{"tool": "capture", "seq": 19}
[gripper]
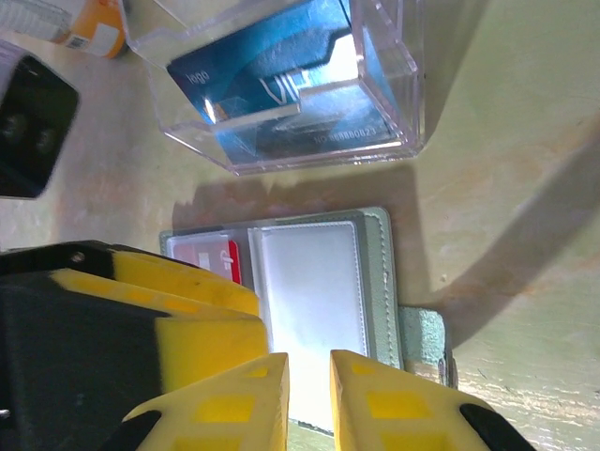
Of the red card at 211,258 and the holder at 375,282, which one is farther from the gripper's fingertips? red card
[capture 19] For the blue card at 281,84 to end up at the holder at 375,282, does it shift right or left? right
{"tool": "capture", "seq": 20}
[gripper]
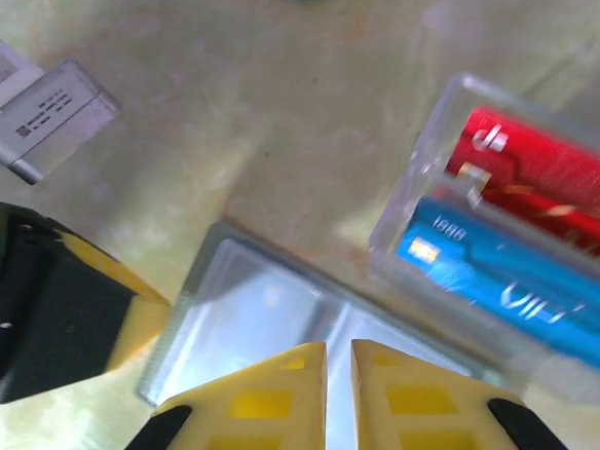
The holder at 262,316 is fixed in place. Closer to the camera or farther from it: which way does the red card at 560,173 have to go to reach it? farther
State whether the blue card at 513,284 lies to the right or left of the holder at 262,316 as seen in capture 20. right
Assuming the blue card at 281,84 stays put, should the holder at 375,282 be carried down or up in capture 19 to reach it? up
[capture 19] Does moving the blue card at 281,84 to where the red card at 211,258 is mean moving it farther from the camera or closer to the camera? farther
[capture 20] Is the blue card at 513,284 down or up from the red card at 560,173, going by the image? down
